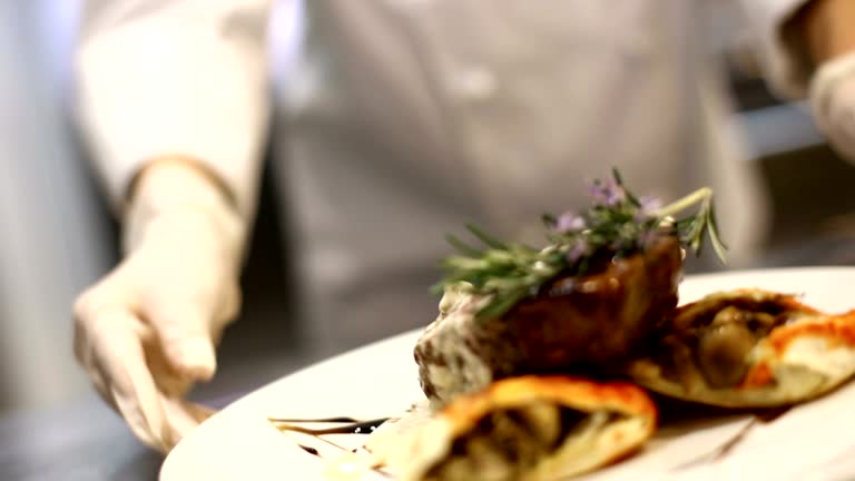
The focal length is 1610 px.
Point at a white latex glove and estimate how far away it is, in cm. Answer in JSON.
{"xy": [164, 302], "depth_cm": 99.6}
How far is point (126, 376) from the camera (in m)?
0.913
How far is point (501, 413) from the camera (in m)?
0.690
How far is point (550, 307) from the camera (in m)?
0.713
